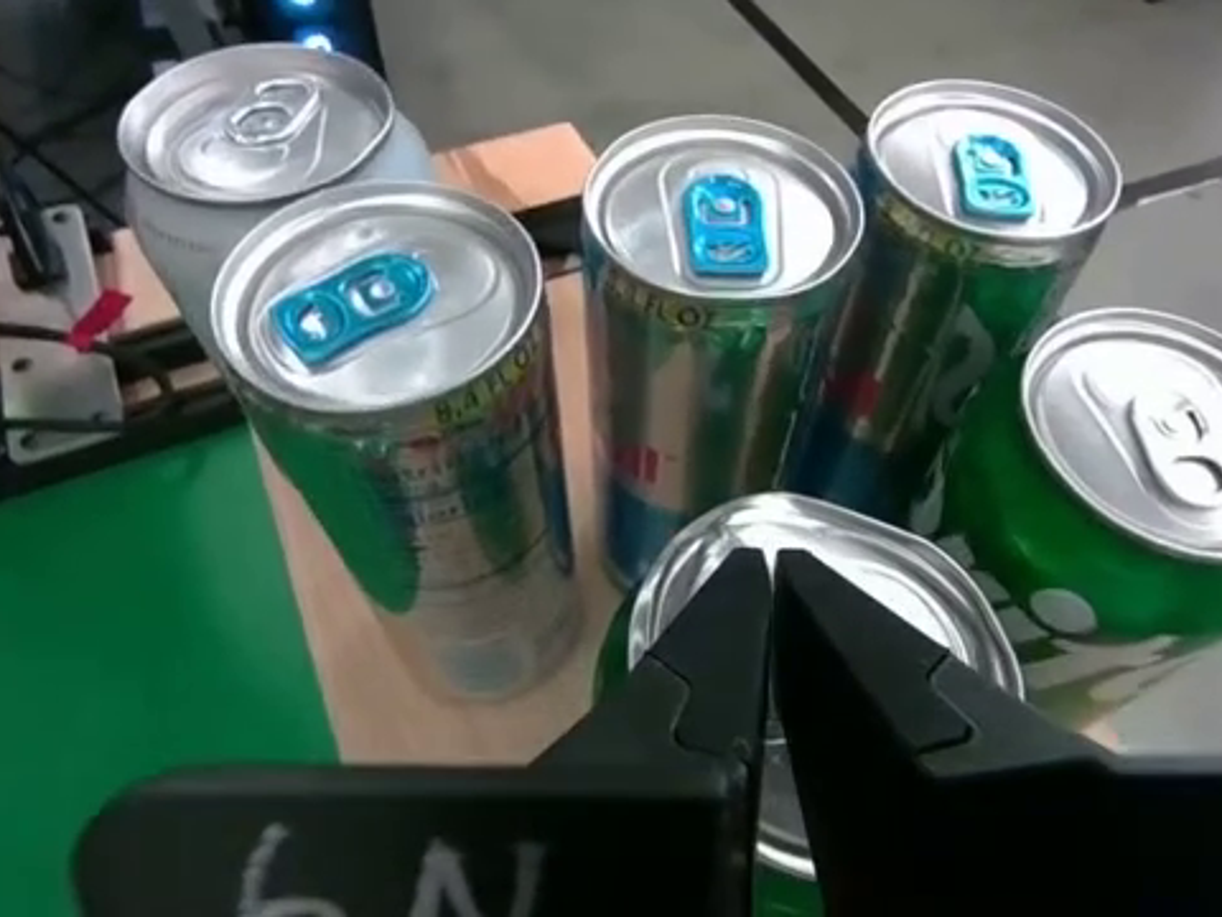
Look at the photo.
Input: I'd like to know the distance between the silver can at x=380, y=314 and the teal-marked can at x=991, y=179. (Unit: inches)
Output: 4.6 inches
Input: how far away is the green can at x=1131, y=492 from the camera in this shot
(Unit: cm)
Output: 13.5 centimeters
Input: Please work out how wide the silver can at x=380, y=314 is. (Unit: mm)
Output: 48 millimeters
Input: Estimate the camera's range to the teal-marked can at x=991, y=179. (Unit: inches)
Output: 6.4 inches
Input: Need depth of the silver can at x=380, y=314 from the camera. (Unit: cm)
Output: 13.1 centimeters
